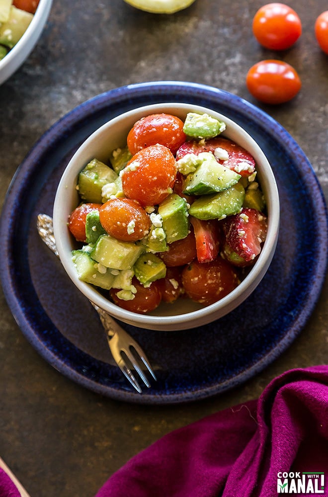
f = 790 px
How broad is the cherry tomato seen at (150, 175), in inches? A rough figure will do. About 1 inch
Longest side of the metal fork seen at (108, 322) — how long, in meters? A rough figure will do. About 0.12 meters
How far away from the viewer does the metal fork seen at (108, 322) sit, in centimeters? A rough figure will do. About 46 centimeters
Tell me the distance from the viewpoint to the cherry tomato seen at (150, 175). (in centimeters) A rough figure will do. About 39 centimeters
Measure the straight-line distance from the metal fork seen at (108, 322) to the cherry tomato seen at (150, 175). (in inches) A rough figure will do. About 4 inches
